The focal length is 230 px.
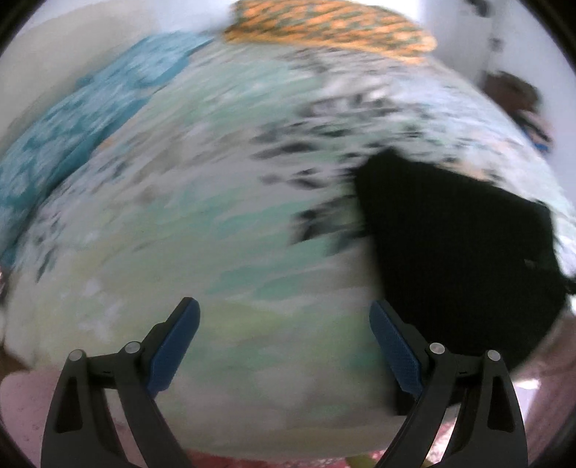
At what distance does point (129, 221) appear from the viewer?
0.252 m

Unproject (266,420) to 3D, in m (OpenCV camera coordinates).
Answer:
(-0.016, 0.148, 0.135)

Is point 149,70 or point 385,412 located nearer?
point 385,412

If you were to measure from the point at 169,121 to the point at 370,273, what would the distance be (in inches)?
18.37

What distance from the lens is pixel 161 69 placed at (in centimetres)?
55.6

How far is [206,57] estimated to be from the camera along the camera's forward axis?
675mm

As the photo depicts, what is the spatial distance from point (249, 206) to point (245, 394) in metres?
0.199

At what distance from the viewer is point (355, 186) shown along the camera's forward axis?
11.14 inches

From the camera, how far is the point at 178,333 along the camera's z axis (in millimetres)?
84

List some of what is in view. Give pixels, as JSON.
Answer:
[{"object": "pants", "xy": [455, 252]}, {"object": "teal patterned pillow", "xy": [73, 123]}, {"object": "orange patterned pillow", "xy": [330, 28]}]

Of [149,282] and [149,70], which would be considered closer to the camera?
[149,282]

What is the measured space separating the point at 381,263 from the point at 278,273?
0.345 ft

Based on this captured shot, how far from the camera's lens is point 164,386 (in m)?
0.059

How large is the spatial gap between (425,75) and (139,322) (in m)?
1.115

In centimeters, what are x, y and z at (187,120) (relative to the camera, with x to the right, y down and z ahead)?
(-20.3, -23.2, 38.6)

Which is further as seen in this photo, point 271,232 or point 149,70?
point 149,70

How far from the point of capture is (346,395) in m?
0.146

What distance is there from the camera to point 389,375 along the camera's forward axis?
15.2cm
